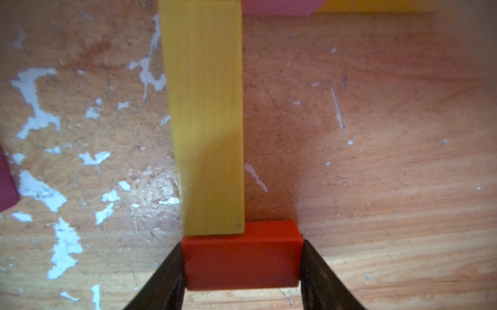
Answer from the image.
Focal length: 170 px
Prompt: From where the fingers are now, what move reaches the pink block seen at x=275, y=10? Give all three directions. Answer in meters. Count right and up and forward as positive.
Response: [0.013, 0.105, 0.029]

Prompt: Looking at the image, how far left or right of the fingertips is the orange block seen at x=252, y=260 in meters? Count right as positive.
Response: 0.004

